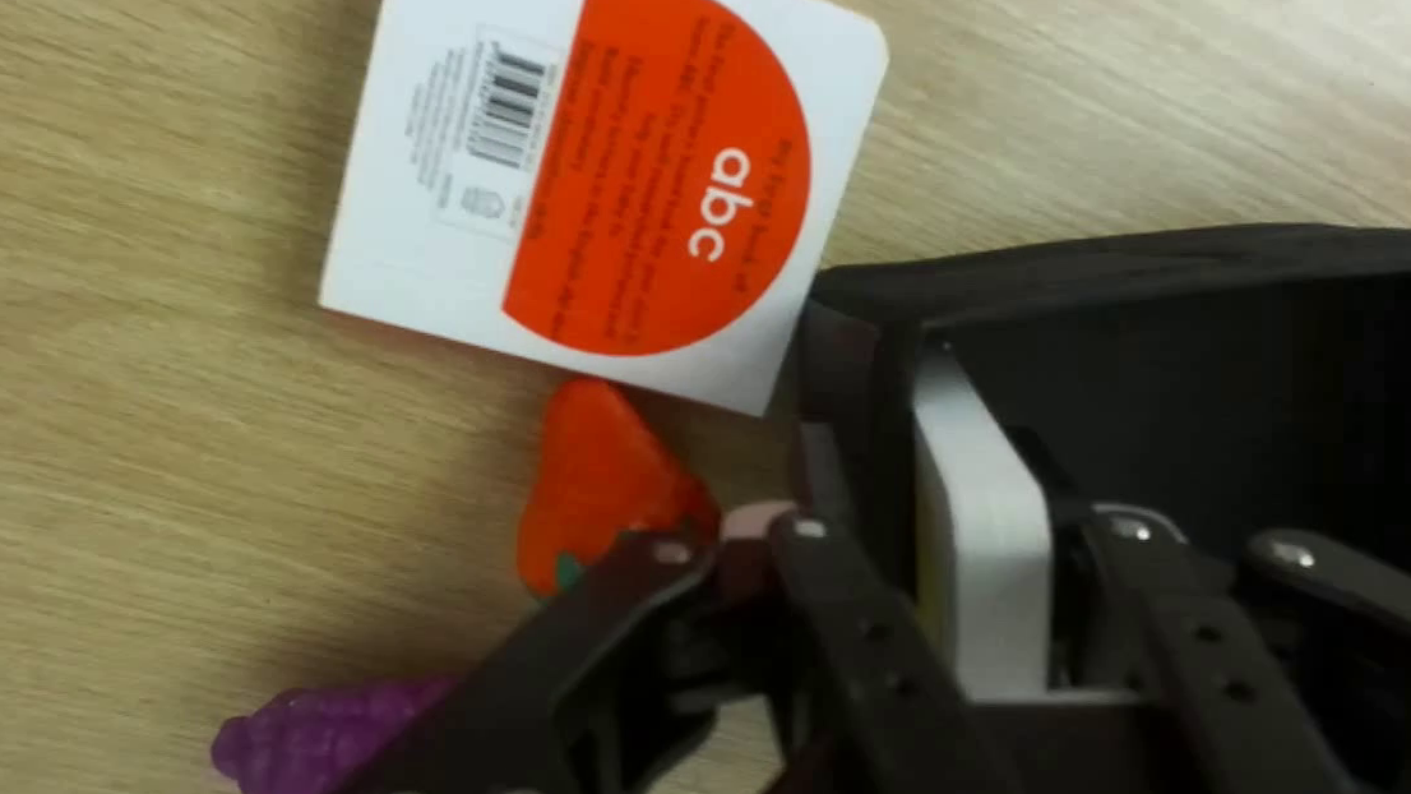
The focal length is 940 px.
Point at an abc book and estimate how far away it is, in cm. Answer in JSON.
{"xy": [611, 169], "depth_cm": 19.6}
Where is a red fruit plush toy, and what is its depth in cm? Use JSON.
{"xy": [605, 480], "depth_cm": 19.2}
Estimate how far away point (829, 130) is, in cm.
20.3
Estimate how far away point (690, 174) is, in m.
0.199
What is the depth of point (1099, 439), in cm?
25.3
